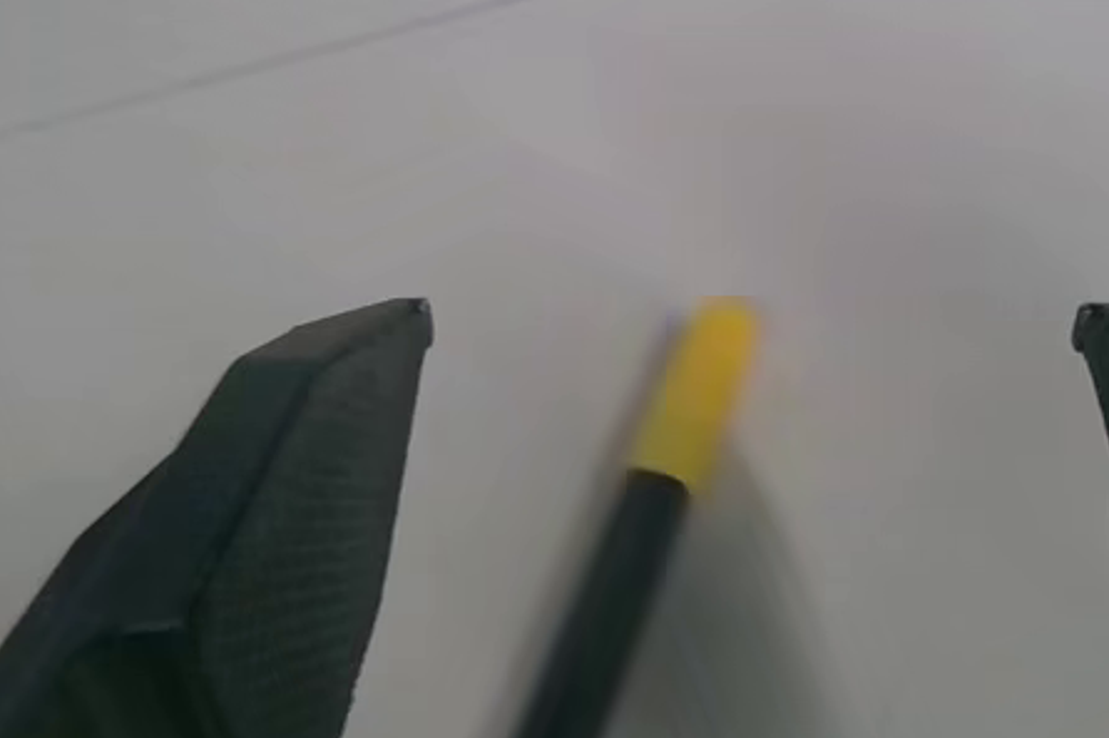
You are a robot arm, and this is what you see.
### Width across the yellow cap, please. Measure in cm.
about 1.3 cm

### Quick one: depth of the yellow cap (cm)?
about 15.6 cm

